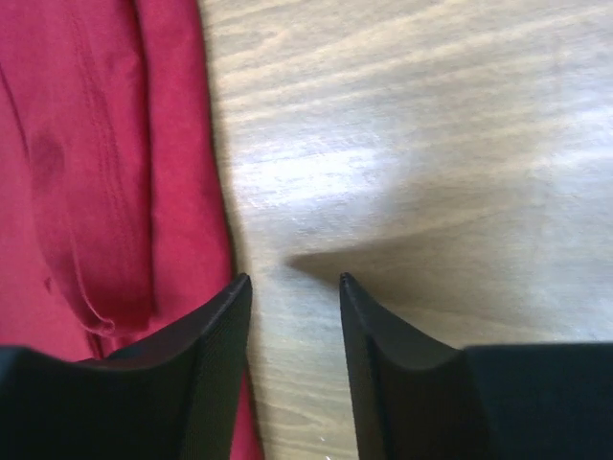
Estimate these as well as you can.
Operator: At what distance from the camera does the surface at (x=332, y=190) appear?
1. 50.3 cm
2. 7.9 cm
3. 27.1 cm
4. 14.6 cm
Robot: 4
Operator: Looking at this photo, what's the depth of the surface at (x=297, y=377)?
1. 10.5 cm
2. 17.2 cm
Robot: 2
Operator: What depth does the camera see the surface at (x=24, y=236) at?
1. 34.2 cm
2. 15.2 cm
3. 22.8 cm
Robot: 3
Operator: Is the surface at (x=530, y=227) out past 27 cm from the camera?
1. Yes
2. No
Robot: 2
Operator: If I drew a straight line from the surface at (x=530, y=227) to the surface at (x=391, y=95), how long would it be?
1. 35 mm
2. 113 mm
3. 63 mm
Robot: 3
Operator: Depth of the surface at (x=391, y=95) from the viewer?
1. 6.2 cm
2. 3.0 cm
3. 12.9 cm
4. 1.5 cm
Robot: 3
